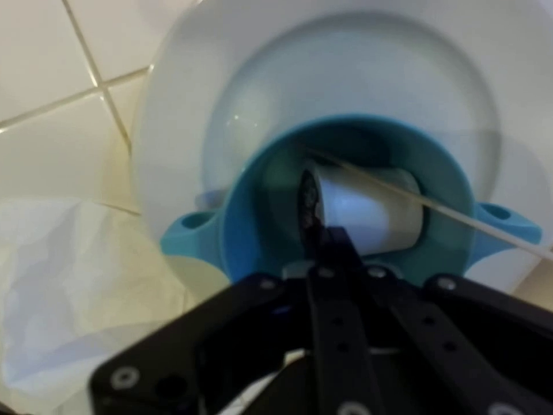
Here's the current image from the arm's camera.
estimated 3D distance, the white container at (371,208) to the plate at (175,116) (millimeters)	100
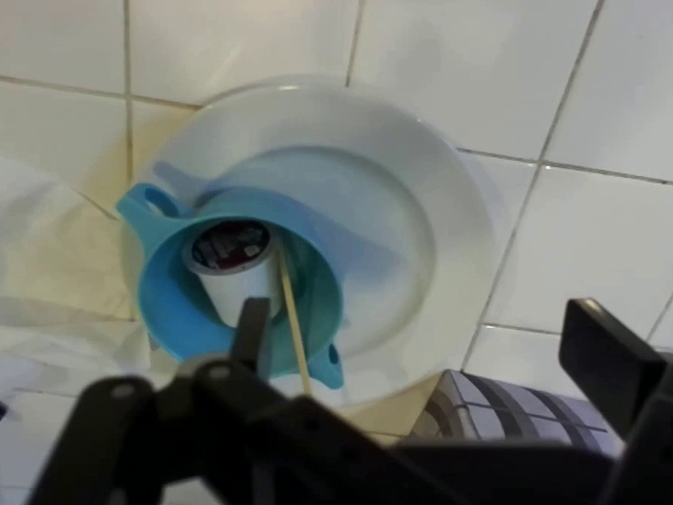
estimated 3D distance, the thin wooden stick at (293,315) to the white plate at (454,278) (millimeters)	99
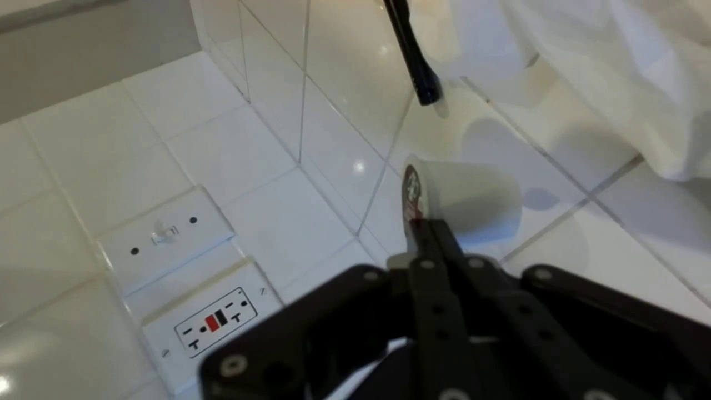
estimated 3D distance, the spot at pixel (220,78) to the small pod at (478,195) (millimeters)	443
